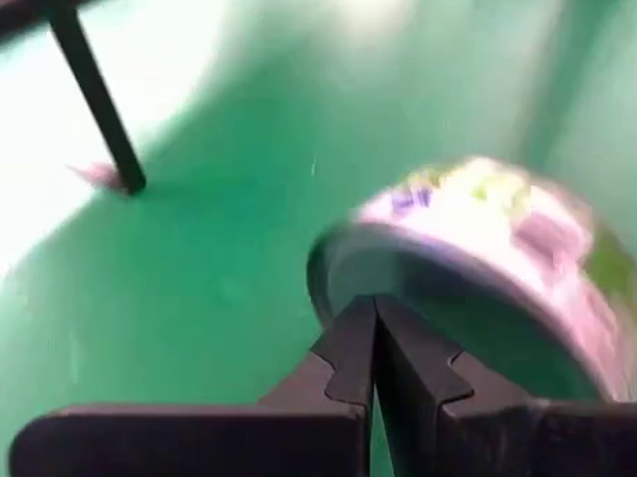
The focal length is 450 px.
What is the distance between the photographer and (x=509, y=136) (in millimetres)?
234

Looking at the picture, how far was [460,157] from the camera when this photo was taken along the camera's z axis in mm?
223

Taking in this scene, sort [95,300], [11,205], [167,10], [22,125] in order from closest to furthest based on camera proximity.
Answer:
[95,300], [11,205], [22,125], [167,10]

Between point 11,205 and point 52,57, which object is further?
point 52,57

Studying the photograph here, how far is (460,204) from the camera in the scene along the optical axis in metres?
0.095

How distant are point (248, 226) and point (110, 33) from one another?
21.5 centimetres

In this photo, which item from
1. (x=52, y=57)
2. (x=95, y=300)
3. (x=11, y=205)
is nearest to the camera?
(x=95, y=300)

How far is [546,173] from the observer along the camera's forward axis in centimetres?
21.5

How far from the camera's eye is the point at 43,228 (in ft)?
0.657

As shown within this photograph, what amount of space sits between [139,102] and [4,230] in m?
0.103

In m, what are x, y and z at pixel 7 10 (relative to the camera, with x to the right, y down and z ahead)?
(-0.220, -0.162, 0.322)

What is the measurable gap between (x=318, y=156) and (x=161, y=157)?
0.261ft

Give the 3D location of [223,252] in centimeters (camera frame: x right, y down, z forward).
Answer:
(-4.0, 0.6, 19.0)

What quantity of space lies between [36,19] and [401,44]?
0.864ft

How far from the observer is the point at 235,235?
0.195 metres

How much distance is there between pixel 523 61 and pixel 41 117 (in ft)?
0.964

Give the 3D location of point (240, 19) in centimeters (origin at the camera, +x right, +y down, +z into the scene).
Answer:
(-5.7, -16.0, 32.8)

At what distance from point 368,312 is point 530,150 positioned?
0.587 ft

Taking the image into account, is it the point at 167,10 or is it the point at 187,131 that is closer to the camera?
the point at 187,131

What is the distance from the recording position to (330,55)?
0.959ft

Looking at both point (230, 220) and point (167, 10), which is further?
point (167, 10)

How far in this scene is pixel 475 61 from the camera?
286mm

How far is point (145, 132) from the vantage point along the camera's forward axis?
24.2cm
